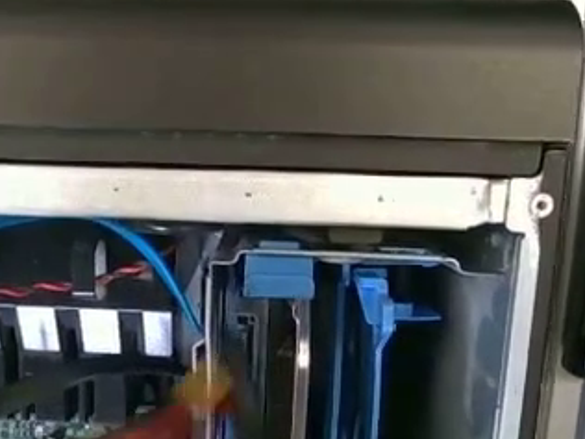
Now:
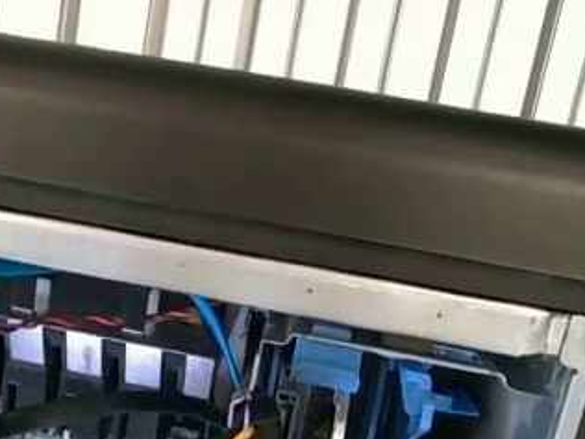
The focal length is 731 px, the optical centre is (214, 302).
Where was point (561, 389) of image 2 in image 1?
[513, 264]
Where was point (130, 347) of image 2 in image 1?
[84, 313]
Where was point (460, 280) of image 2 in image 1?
[395, 160]
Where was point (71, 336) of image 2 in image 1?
[22, 311]
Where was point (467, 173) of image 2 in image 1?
[385, 51]
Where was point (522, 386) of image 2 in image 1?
[475, 268]
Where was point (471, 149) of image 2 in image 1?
[385, 27]
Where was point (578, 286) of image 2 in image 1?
[512, 147]
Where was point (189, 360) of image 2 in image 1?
[146, 317]
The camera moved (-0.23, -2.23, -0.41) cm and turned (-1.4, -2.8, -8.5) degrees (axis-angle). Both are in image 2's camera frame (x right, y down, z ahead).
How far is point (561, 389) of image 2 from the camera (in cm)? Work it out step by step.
Same point in image 1: (513, 264)
Lens distortion: small
Corrected for the turn = (513, 264) rotated by (1.4, 2.8, 8.5) degrees = (559, 293)
Disparity in y = 293 - 389 = -96 px
Pixels from centre = 293 - 302 = -9 px
Depth = (focal length * move down - pixels from centre * move ahead) / disparity = (731 * (-2.23) - (-9) * (-0.41)) / (-96) = (-1630.13 - 3.69) / (-96) = -1633.82 / (-96) = 17.0 cm
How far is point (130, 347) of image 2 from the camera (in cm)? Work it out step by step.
Same point in image 1: (84, 313)
Lens distortion: small
Corrected for the turn = (84, 313) rotated by (1.4, 2.8, 8.5) degrees = (122, 279)
Disparity in y = 279 - 347 = -68 px
Pixels from centre = 279 - 302 = -23 px
Depth = (focal length * move down - pixels from centre * move ahead) / disparity = (731 * (-2.23) - (-23) * (-0.41)) / (-68) = (-1630.13 - 9.43) / (-68) = -1639.56 / (-68) = 24.1 cm
